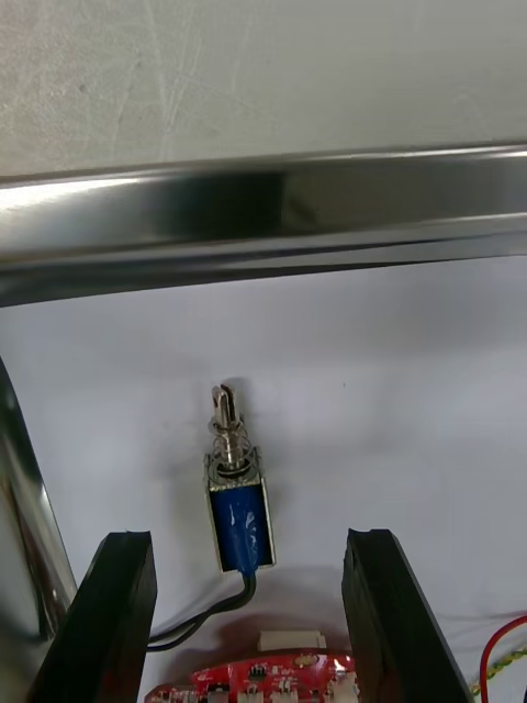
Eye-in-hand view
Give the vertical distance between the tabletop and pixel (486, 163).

0.030 m

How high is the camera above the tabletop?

0.098 m

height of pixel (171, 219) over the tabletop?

0.028 m

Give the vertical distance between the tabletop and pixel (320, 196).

0.029 m

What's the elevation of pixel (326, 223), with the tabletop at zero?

0.029 m

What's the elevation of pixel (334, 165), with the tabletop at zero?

0.030 m

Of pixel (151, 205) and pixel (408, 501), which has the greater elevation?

pixel (151, 205)

